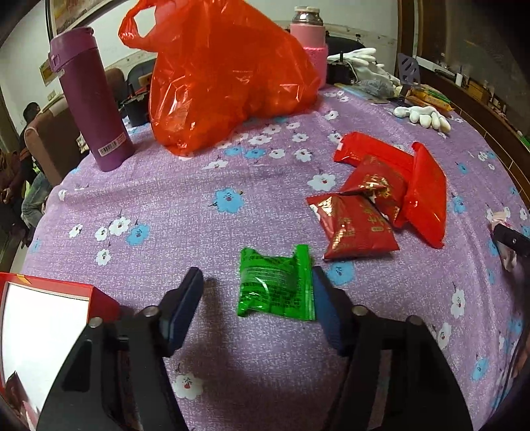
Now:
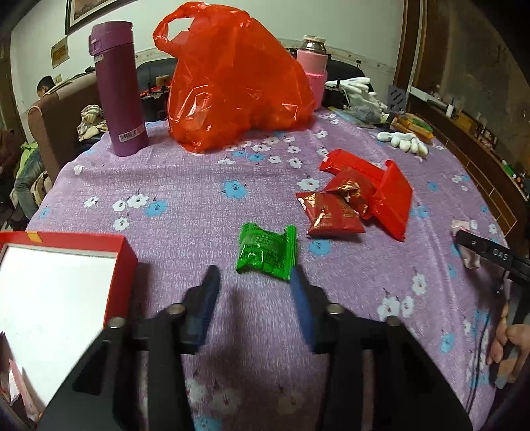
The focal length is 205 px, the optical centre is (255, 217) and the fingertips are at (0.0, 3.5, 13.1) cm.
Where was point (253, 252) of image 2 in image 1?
[256, 291]
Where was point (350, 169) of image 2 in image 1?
[373, 159]
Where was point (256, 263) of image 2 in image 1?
[262, 305]
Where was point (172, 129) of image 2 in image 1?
[154, 132]
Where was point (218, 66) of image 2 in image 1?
[195, 52]
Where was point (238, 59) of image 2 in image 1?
[217, 40]
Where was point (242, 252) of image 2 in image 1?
[241, 292]
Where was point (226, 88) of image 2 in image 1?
[208, 75]
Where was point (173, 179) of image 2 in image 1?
[155, 195]
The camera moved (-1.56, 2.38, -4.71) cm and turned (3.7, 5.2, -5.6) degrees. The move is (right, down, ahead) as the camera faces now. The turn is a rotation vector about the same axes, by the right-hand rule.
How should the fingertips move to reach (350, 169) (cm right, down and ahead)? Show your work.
Match in image 1: (373, 159)
Lens distortion: large, but it has little effect on this depth
With the camera's turn undone = (373, 159) rotated by (-3.7, -5.2, 5.6) degrees = (352, 186)
Disparity in y = 186 − 169 = 17 px
Pixels from centre = 186 − 217 = -31 px
Depth = (focal length × move down − pixels from centre × move ahead) / disparity = (205 × 2.38 − (-31) × (-4.71)) / 17 = (487.9 − 146.01) / 17 = 341.89 / 17 = 20.1 cm
Right of the camera ≈ 10.4 cm
Down from the camera ≈ -5.2 cm
Offset = (right, down, depth) − fingertips = (10.4, -5.2, 20.1) − (0.0, 3.5, 13.1) = (10.4, -8.7, 7.0) cm
If I closed now, would that point be between the fingertips? no
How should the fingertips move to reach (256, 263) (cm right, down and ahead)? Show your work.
Match in image 1: (262, 305)
Lens distortion: too large to triangulate
Depth ≈ 14.5 cm
Right of the camera = (x − centre x) × depth / focal length = (256 − 255) × 14.5 / 205 = 0.1 cm
Down from the camera = (y − centre y) × depth / focal length = (263 − 217) × 14.5 / 205 = 3.3 cm
Offset = (right, down, depth) − fingertips = (0.1, 3.3, 14.5) − (0.0, 3.5, 13.1) = (0.1, -0.2, 1.4) cm
If I closed now, would that point be between the fingertips? maybe
